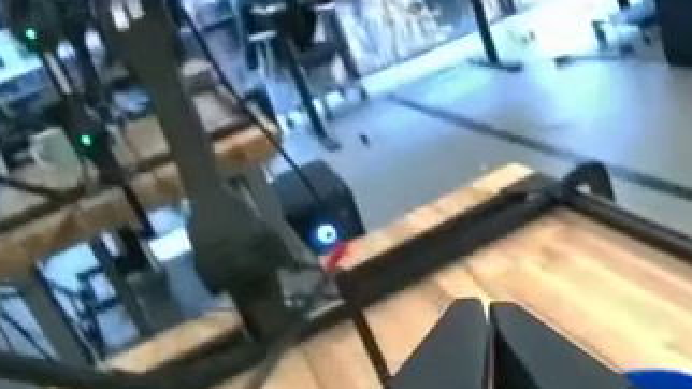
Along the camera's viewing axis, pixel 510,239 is 0.8m out.
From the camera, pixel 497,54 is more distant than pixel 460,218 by 4.0m.
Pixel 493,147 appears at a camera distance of 3.5m.
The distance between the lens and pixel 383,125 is 4.5m.
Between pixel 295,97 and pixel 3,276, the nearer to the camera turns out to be pixel 3,276.
